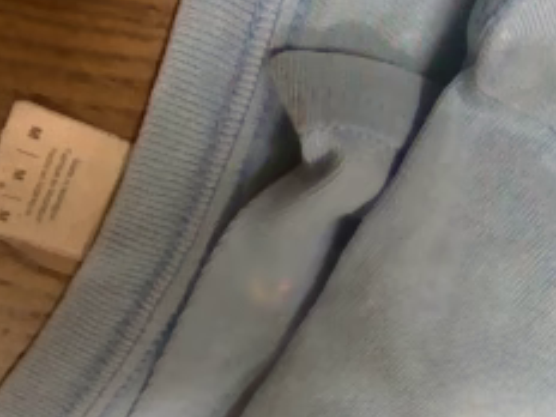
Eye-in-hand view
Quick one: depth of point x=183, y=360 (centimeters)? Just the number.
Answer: 15.9
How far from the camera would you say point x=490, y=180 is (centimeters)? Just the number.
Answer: 14.0
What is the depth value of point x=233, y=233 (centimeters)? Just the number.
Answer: 14.6
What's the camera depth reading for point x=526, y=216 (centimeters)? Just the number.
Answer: 14.2
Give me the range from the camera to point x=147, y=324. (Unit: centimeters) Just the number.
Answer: 15.7
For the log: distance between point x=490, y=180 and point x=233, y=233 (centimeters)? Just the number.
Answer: 4.7
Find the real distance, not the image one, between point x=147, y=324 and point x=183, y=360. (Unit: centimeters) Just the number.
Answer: 1.1
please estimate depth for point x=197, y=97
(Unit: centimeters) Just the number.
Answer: 14.3
